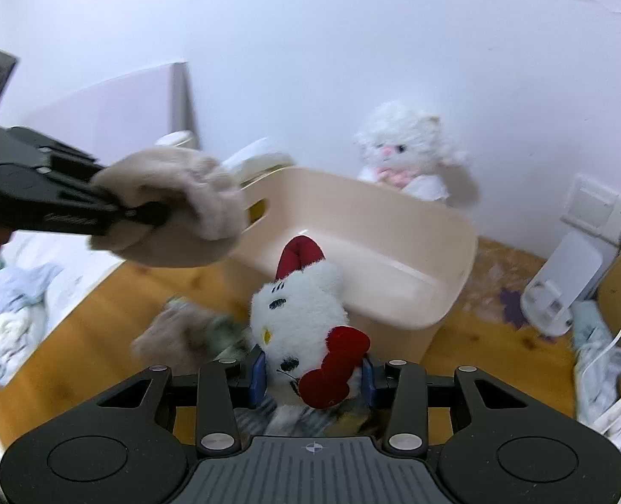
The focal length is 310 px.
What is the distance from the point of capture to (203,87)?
63.7cm

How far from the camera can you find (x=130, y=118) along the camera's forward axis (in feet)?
2.413

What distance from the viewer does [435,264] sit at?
417 mm

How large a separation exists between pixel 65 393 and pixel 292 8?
701mm

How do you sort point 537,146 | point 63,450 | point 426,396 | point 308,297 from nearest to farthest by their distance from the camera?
point 63,450 → point 426,396 → point 308,297 → point 537,146

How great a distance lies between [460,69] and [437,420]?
18.39 inches

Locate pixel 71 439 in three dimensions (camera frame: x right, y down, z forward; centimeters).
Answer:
(-5.1, 3.8, 4.4)

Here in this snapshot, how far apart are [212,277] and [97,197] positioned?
336mm

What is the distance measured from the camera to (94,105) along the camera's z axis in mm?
811

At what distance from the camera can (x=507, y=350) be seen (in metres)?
0.353

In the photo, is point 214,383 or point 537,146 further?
point 537,146

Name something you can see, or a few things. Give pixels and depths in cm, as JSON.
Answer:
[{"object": "bin", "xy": [400, 232], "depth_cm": 43.4}, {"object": "white kitty doll", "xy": [298, 312], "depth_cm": 11.9}]

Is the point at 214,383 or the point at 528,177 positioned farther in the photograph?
the point at 528,177

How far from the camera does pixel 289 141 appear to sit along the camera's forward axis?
2.048ft

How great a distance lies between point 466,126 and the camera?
0.433 m

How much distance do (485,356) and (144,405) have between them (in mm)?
402

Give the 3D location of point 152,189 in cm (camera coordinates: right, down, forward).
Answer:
(-9.6, -4.0, 17.8)

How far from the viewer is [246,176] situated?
532 mm
